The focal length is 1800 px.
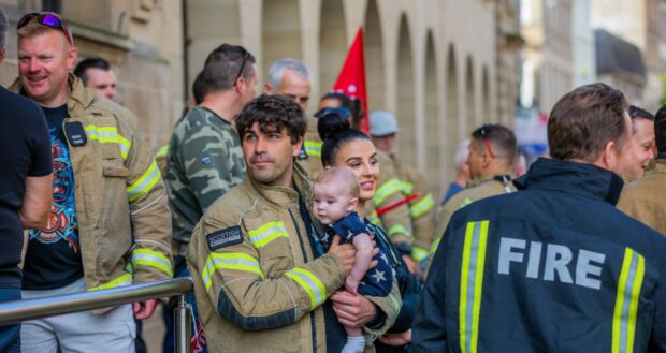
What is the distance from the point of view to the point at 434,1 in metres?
33.5

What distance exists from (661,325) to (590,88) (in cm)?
86

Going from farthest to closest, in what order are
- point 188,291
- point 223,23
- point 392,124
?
point 223,23 > point 392,124 > point 188,291

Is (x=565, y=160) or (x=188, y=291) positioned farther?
(x=188, y=291)

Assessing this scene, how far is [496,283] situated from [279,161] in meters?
1.58

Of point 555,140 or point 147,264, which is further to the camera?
point 147,264

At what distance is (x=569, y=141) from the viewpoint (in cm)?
536

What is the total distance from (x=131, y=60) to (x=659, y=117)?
313 inches

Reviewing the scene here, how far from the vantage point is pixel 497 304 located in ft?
17.4

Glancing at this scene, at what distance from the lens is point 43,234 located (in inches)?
277

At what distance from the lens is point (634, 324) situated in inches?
198

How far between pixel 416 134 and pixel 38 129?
26097 mm

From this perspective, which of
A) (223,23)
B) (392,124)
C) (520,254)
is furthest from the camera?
(223,23)

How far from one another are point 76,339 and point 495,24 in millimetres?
38581

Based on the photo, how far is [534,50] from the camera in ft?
255

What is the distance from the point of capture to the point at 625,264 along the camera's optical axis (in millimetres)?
5030

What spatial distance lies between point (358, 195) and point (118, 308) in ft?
3.54

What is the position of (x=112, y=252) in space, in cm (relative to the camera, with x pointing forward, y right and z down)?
(727, -89, 31)

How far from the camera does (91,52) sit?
13.3 meters

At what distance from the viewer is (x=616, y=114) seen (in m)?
5.38

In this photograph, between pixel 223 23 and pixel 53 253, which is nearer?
pixel 53 253

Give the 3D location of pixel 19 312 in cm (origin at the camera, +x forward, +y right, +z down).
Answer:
(538, -94, 41)

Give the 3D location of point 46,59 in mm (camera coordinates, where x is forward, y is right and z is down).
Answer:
(7070, -1127, -461)
